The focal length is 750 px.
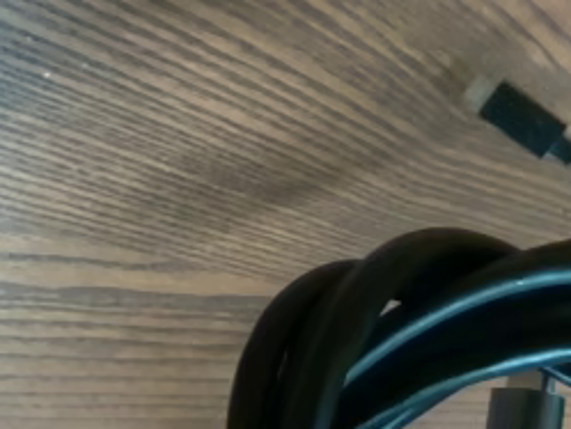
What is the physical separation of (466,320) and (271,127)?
118 mm

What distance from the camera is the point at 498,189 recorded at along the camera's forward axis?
0.896 ft

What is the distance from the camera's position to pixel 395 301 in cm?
10.5

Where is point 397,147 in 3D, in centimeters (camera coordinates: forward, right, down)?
(23.8, 3.5, -2.1)

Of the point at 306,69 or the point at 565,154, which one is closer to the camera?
the point at 306,69

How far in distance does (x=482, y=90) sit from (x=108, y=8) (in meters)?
0.121

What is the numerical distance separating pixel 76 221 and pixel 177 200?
0.096ft

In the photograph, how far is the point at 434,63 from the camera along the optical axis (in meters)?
0.219

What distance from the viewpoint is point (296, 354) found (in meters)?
0.095

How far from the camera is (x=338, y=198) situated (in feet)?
0.800

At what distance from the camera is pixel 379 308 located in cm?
9.9

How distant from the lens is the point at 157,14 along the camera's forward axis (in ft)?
0.579

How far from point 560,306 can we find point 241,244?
0.144 metres

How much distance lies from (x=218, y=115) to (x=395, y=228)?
0.090 meters

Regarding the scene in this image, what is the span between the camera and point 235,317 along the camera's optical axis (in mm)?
267

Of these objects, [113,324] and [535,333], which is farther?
[113,324]

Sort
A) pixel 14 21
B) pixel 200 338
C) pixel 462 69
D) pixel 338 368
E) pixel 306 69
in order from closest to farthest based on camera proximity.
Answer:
pixel 338 368
pixel 14 21
pixel 306 69
pixel 462 69
pixel 200 338

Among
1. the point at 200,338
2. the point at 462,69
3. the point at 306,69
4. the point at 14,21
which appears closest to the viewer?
the point at 14,21

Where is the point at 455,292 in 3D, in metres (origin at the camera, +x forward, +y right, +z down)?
(0.104, 0.024, 0.011)

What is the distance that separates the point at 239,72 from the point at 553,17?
0.098 meters

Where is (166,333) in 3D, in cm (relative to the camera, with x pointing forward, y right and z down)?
(25.8, -4.2, 4.2)

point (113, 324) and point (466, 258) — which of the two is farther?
point (113, 324)

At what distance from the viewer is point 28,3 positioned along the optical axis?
6.42 inches
